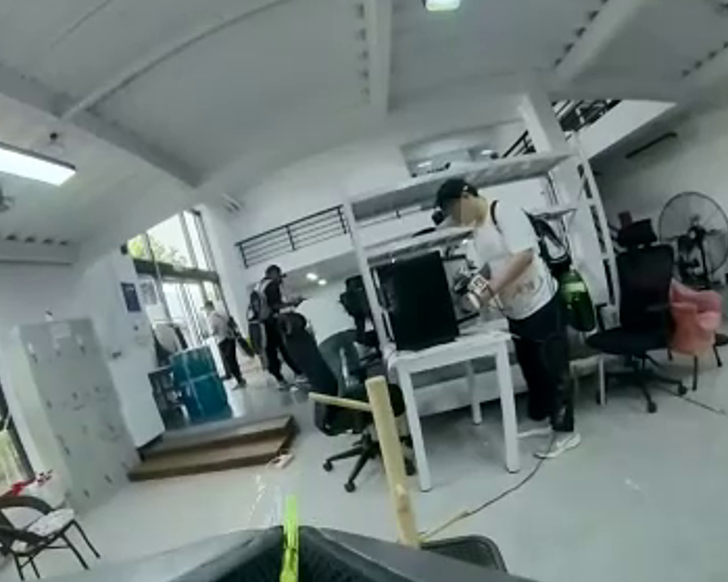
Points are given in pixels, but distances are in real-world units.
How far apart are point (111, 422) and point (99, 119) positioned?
8.808ft

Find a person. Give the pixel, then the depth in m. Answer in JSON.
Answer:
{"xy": [505, 297], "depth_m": 1.787}

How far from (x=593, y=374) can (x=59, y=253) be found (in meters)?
5.416

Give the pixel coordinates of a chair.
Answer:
(30, 528)

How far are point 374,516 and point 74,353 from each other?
2.986 metres

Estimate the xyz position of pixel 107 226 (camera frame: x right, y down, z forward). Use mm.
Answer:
(-2737, -881, 2849)

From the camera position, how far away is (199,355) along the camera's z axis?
11.577 ft

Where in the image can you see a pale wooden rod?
[397,457]

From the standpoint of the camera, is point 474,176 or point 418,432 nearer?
point 418,432

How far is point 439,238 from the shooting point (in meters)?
2.295

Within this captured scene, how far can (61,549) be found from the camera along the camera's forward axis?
108.2cm

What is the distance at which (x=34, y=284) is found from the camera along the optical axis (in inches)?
89.36

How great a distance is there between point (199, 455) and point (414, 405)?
2135 millimetres

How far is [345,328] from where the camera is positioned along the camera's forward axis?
2516 millimetres

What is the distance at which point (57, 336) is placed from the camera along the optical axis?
79.94 inches

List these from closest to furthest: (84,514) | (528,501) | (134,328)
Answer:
(528,501) < (84,514) < (134,328)

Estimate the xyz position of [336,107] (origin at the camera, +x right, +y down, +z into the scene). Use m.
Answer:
(-0.187, -1.635, 2.756)

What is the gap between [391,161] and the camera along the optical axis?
762.0 cm

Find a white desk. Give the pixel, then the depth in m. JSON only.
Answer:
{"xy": [451, 359], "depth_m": 1.503}

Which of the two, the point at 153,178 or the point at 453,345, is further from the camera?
the point at 153,178

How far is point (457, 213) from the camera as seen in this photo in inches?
70.90
